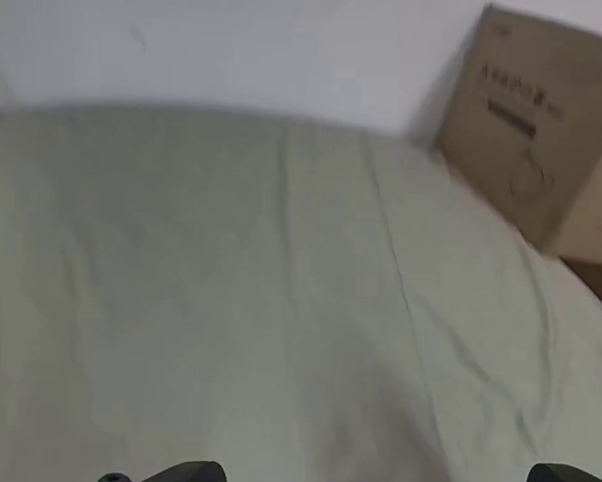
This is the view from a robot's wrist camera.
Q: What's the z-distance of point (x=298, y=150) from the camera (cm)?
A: 84.0
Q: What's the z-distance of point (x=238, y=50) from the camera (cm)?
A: 94.2
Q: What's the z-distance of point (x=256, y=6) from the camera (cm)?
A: 88.0
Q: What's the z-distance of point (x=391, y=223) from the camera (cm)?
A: 65.0
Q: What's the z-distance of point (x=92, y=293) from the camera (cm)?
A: 39.4
